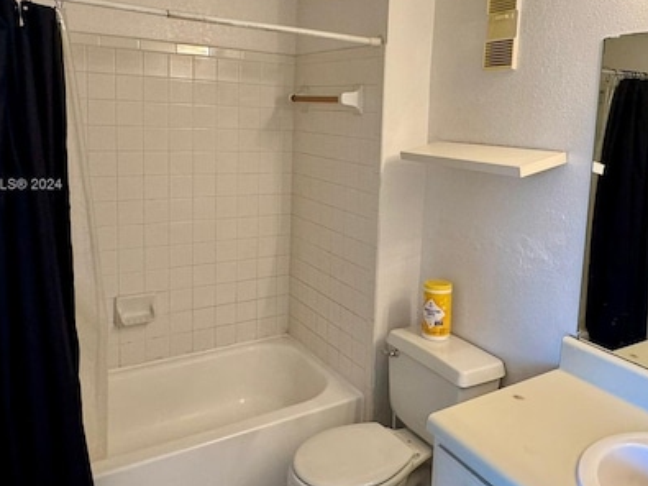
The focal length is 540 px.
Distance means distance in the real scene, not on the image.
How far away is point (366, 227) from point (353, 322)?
1.45ft

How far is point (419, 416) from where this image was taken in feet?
6.86

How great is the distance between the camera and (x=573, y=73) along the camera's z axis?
60.9 inches

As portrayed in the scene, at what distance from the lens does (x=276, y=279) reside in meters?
2.93

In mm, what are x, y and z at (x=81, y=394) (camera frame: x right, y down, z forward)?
(-749, 465, 1836)

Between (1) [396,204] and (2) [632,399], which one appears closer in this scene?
(2) [632,399]

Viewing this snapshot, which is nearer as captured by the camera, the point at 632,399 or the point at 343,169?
the point at 632,399

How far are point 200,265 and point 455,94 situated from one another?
58.2 inches

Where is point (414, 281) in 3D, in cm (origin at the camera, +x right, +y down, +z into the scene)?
(39, 16, 231)

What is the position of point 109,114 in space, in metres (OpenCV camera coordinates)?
(-0.92, -0.56, 2.38)

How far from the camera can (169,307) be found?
2.71 m

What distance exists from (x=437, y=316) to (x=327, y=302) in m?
0.69

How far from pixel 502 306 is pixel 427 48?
1058 mm

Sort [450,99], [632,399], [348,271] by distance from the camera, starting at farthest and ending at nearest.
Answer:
[348,271] → [450,99] → [632,399]

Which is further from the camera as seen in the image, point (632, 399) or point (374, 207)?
point (374, 207)

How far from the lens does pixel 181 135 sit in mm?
2543

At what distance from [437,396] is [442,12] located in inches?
57.8

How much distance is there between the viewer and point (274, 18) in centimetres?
261

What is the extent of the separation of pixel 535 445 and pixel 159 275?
6.19ft

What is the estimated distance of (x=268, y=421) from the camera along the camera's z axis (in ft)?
7.20

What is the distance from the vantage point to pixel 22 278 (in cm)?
157

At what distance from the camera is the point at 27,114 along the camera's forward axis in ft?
4.92

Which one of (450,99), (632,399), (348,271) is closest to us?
(632,399)
